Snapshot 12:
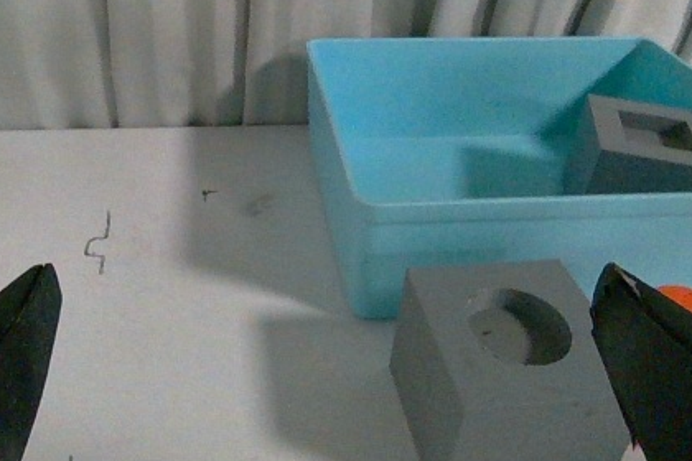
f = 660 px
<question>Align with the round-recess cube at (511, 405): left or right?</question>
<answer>Right, I think.</answer>
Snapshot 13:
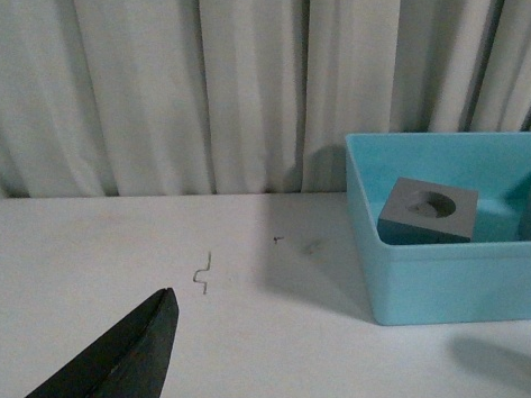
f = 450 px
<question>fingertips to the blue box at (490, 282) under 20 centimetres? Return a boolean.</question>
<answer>False</answer>
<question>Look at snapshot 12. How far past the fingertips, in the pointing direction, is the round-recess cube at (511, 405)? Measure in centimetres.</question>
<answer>The round-recess cube at (511, 405) is 10.8 centimetres ahead.</answer>
